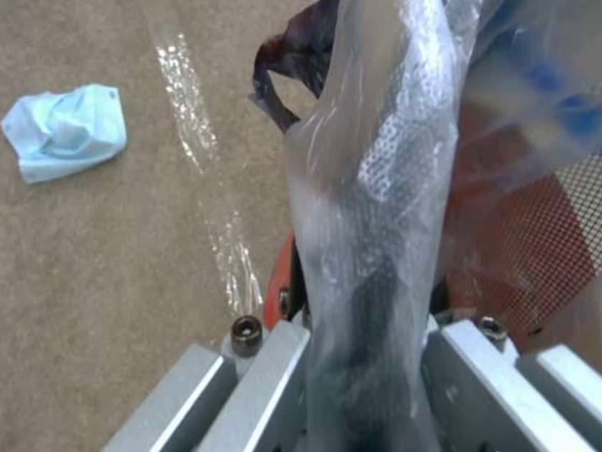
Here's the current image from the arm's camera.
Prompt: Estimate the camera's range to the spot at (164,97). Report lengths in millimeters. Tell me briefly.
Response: Measured from the camera, the spot at (164,97) is 466 millimeters away.

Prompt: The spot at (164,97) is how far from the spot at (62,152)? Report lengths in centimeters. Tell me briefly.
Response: The 3D distance between the spot at (62,152) and the spot at (164,97) comes to 12.8 centimeters.

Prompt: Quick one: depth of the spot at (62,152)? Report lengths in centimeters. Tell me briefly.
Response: From the lens, the spot at (62,152) is about 40.4 centimeters away.

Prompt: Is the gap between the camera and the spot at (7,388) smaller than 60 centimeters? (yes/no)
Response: yes

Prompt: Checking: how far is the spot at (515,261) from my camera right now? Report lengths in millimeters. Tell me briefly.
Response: The camera sees the spot at (515,261) at a depth of 206 millimeters.

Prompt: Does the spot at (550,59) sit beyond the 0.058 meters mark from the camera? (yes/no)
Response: yes

